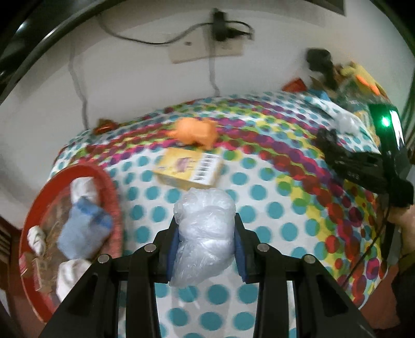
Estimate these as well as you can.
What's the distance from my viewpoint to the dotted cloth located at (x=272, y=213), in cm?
Somewhere near 18.9 cm.
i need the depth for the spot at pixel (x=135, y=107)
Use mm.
362 mm or so.
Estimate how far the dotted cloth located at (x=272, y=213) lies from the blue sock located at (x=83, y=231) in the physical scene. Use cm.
I'd say 25.0 cm.
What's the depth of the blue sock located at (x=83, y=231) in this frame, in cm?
The camera is 15.4 cm from the blue sock located at (x=83, y=231).
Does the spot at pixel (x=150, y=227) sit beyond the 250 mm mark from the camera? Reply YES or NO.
NO
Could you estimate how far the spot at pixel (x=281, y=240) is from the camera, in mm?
It's 165 mm away.
